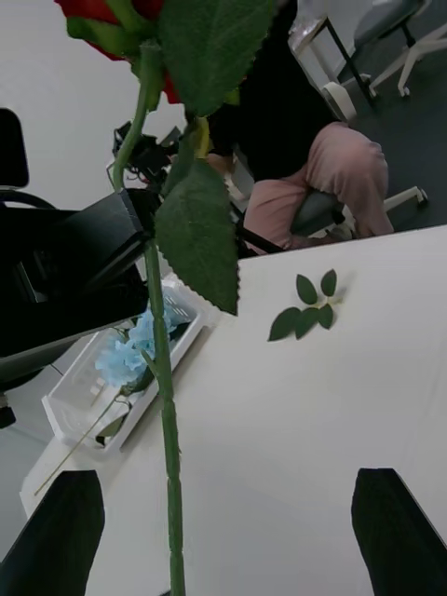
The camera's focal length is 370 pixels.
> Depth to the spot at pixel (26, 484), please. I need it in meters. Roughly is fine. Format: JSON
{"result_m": 0.90}
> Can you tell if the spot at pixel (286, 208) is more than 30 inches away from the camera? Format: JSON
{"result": true}
